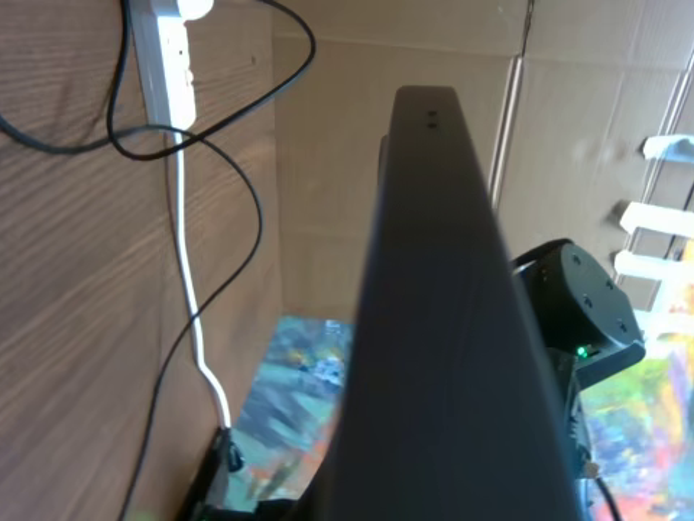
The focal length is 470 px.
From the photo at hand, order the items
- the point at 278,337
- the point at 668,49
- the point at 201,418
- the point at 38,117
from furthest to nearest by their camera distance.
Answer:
1. the point at 278,337
2. the point at 668,49
3. the point at 201,418
4. the point at 38,117

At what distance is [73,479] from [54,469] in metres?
0.029

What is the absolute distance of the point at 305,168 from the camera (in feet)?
3.141

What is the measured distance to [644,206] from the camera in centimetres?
91.4

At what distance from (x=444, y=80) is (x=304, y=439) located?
1.000 meters

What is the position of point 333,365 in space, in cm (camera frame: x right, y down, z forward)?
(-3.2, 26.5, 119.6)

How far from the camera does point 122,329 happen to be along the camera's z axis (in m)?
0.452

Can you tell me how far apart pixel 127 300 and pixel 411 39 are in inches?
25.52

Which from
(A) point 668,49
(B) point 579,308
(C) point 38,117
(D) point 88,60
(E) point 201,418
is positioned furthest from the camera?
(A) point 668,49

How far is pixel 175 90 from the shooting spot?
0.465m

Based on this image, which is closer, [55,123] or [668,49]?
[55,123]

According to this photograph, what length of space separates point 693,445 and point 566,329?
1404 millimetres

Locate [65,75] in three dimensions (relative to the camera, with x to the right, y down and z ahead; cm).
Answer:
(-19.9, -13.2, 35.3)

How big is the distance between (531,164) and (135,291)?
0.748 m

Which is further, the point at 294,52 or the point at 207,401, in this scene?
the point at 294,52

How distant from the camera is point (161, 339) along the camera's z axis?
52.7 cm

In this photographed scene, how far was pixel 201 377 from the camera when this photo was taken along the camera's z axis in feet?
2.140

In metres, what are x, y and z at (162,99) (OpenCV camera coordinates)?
(-0.171, -0.151, 0.456)

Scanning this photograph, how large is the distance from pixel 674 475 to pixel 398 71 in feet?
4.457

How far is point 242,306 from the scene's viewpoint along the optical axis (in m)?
0.799

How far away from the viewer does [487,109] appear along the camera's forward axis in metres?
0.863

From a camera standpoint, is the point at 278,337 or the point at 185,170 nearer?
the point at 185,170

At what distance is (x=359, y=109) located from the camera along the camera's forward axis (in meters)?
0.892
